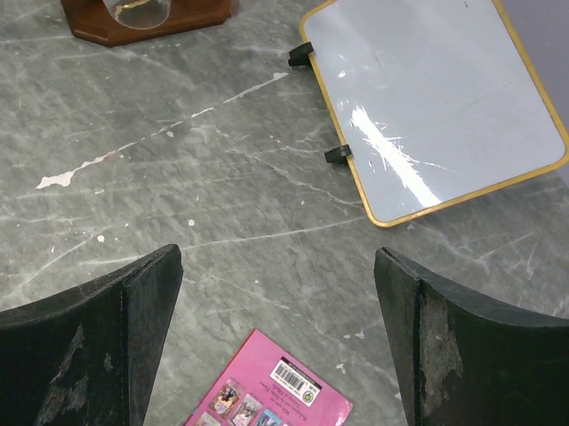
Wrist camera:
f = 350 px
The surface at <456, 236>: less than 77 cm from camera?
A. No
B. Yes
B.

Can you measure the surface at <438, 114> to the surface at <130, 224>?
A. 18.5 cm
B. 137.6 cm
C. 70.4 cm
D. 36.1 cm
D.

Along the viewing direction, how far away is the surface at <307, 294>?
A. 39.3 cm
B. 74.9 cm
A.

How far back from the lens is the surface at <393, 53>?
A. 57.8 cm
B. 41.1 cm
B.

